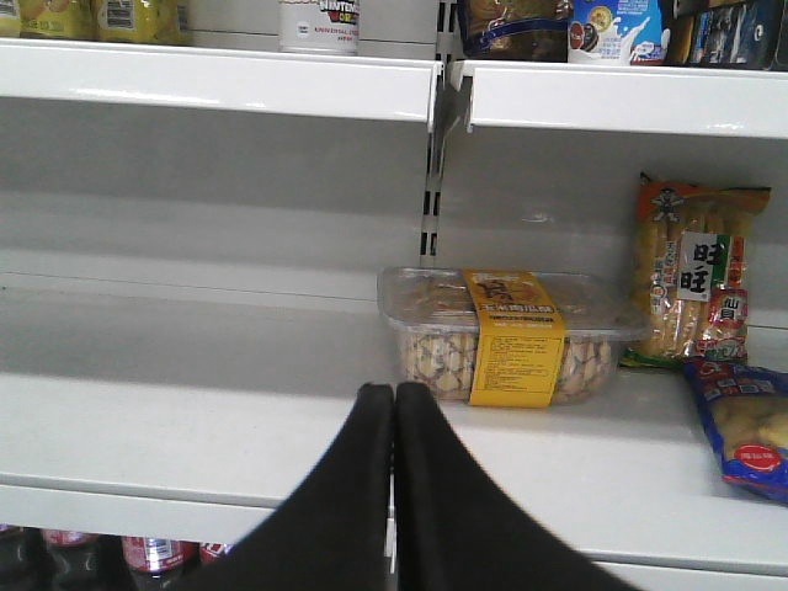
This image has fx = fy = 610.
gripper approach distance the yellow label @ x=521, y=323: 14.2 inches
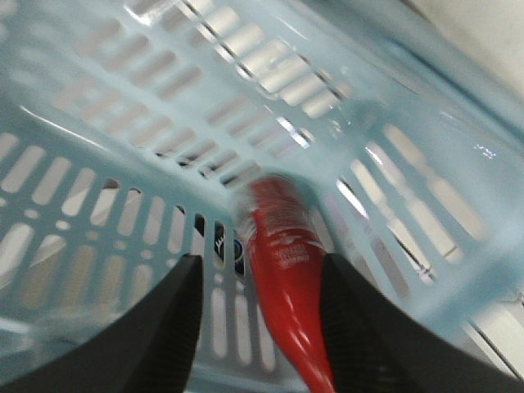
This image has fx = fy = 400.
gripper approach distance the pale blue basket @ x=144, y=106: 7.7 inches
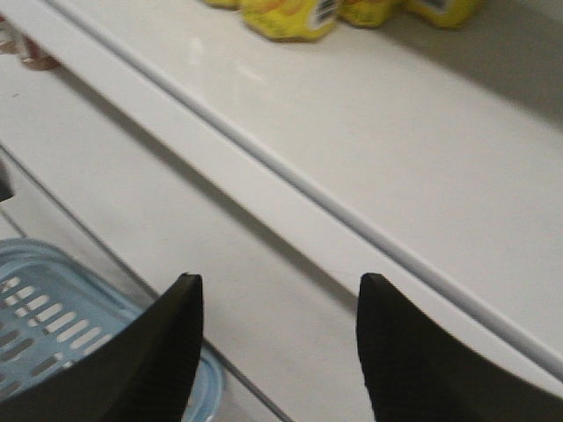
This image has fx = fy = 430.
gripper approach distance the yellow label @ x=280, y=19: 8.5 inches
